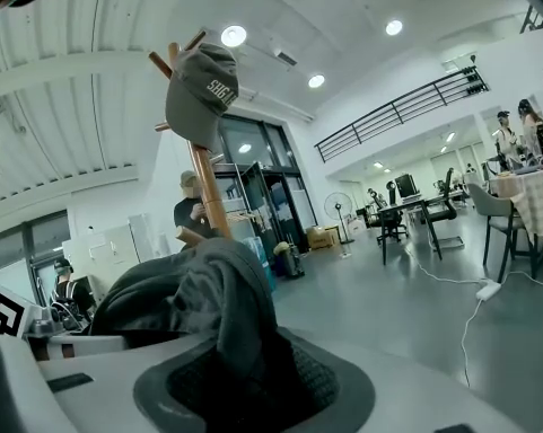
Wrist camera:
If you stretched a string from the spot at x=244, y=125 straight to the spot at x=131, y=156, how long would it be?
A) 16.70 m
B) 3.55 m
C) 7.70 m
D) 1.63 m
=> B
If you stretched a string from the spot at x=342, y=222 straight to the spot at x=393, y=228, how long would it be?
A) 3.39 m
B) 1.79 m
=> B
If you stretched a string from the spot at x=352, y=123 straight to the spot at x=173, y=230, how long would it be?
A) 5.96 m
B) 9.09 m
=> A
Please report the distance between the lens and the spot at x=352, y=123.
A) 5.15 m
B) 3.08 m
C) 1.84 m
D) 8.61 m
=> A
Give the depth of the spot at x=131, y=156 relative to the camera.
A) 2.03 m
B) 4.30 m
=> A
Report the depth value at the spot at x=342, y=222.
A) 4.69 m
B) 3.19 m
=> A
